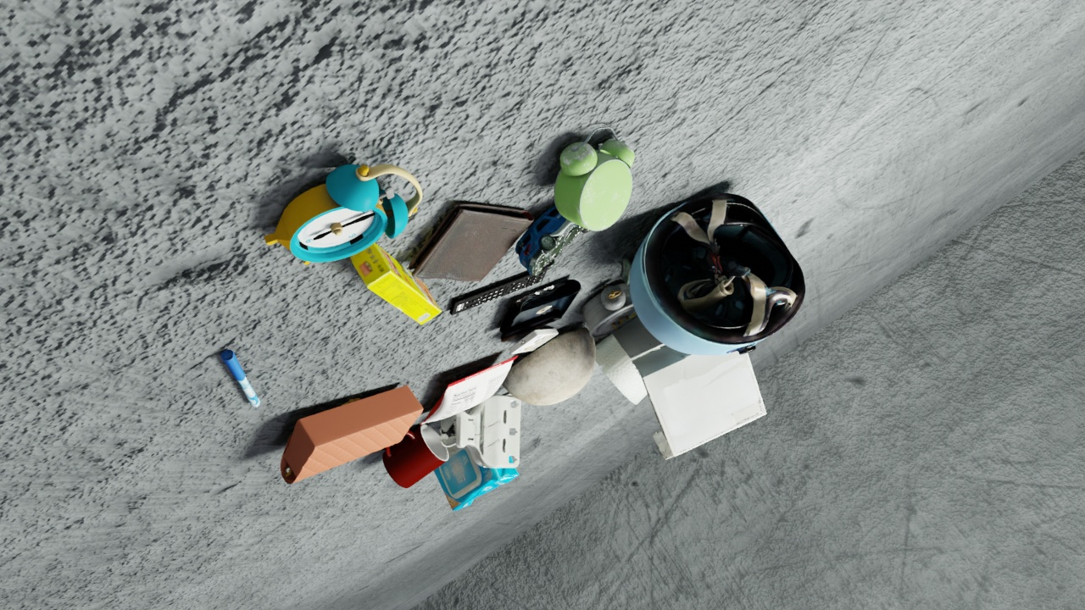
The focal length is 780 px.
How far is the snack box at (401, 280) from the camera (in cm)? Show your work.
Edge pixels: (357, 253), (433, 318)
Real size ≈ 10.4 cm
Size in pixels = √((433 - 357)² + (318 - 253)²) = 100 px
Depth = focal length × real size / size in pixels = 780 × 10.4 / 100 = 81.1 cm
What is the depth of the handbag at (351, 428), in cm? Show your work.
Edge pixels: (281, 459), (421, 405)
Real size ≈ 20.4 cm
Size in pixels = √((421 - 281)² + (459 - 405)²) = 150 px
Depth = focal length × real size / size in pixels = 780 × 20.4 / 150 = 106.1 cm
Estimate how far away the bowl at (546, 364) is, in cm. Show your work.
Edge pixels: (510, 393), (594, 339)
Real size ≈ 16.9 cm
Size in pixels = √((594 - 510)² + (393 - 339)²) = 100 px
Depth = focal length × real size / size in pixels = 780 × 16.9 / 100 = 131.8 cm
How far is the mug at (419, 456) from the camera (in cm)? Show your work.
Edge pixels: (388, 473), (440, 436)
Real size ≈ 10.5 cm
Size in pixels = √((440 - 388)² + (473 - 436)²) = 64 px
Depth = focal length × real size / size in pixels = 780 × 10.5 / 64 = 128.0 cm
